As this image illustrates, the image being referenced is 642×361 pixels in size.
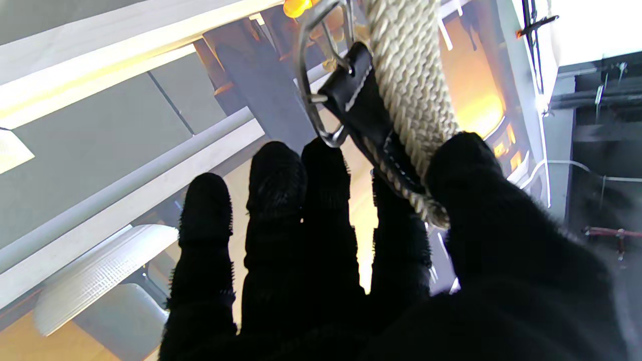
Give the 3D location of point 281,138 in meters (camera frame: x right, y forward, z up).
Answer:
(-0.058, 0.405, 0.062)

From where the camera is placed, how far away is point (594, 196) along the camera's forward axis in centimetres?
249.9

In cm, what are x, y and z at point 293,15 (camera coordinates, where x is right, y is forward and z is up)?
(-4.3, 42.1, 25.5)

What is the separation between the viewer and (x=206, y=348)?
7.3 centimetres

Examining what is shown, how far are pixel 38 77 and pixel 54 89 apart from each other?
1.6 centimetres

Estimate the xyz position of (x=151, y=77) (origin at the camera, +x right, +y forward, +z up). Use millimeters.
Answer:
(-197, 317, 120)

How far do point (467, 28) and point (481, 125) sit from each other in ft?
0.842

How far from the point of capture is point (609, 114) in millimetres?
2734

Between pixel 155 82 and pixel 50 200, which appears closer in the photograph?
pixel 50 200

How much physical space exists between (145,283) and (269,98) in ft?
0.926

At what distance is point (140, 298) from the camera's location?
12.17 inches

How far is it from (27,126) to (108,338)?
0.233 meters

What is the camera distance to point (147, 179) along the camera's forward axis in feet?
1.029

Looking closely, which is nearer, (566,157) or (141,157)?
(141,157)

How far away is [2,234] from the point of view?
248mm

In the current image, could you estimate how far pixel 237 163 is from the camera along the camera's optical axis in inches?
14.63

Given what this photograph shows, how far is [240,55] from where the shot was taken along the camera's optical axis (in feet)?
1.228

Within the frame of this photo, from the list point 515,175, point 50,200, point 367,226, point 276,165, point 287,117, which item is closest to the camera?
point 276,165

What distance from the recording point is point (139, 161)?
0.309 meters

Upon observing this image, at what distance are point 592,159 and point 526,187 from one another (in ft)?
8.459

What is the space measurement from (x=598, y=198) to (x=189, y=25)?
348.0 cm

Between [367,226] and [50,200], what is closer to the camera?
[50,200]

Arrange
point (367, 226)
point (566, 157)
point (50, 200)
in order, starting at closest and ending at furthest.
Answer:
point (50, 200), point (367, 226), point (566, 157)
